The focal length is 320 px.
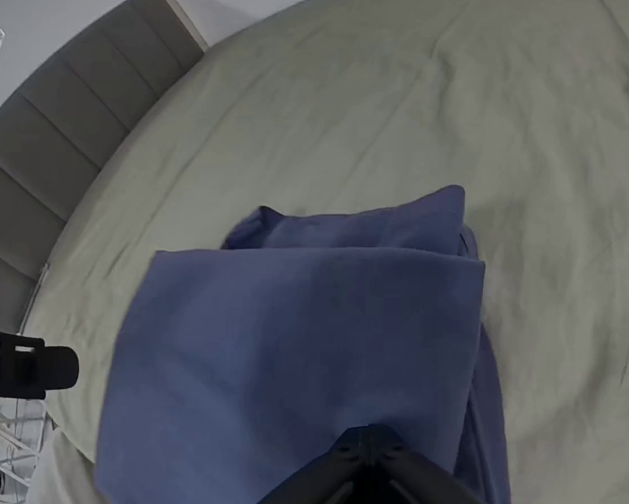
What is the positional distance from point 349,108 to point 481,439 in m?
0.282

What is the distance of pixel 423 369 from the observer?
10.5cm

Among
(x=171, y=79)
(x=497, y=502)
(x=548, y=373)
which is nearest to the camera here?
(x=497, y=502)

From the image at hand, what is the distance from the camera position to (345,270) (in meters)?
0.135

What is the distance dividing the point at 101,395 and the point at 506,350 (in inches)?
13.05

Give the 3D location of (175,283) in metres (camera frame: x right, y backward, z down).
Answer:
(-0.089, -0.195, 0.018)

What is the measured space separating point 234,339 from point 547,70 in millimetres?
326

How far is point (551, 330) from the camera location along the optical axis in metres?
0.114

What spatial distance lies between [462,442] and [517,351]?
49 mm

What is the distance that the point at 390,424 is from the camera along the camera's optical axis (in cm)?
10.0

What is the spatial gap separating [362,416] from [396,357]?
2.6cm

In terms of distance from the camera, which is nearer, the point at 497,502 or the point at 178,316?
the point at 497,502

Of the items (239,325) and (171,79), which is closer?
(239,325)

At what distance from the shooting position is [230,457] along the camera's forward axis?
12.3 cm

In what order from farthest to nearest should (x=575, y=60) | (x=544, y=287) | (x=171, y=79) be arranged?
1. (x=171, y=79)
2. (x=575, y=60)
3. (x=544, y=287)

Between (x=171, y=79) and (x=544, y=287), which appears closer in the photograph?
(x=544, y=287)

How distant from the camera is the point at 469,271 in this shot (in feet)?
0.371

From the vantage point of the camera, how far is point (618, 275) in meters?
0.108

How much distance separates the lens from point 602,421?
8.2cm

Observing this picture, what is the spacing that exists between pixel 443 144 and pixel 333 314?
0.152 m

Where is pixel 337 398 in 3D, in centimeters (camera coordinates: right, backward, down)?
(0.8, -11.5, 5.6)

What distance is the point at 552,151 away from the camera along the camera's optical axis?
16.4 cm

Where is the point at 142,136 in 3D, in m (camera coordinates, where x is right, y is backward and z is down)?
(-0.388, -0.642, -0.265)
